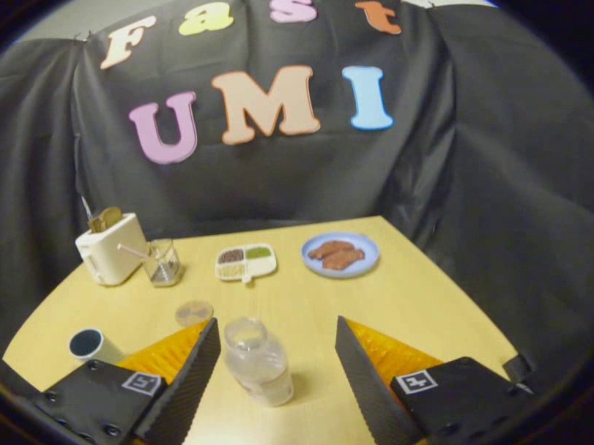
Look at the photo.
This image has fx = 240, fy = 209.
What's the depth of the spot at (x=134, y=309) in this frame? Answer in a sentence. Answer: Its depth is about 433 millimetres.
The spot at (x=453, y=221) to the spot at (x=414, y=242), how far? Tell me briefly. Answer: roughly 199 millimetres
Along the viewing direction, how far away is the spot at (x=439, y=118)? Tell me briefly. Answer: About 680 millimetres.
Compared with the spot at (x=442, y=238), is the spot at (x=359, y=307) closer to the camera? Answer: Yes
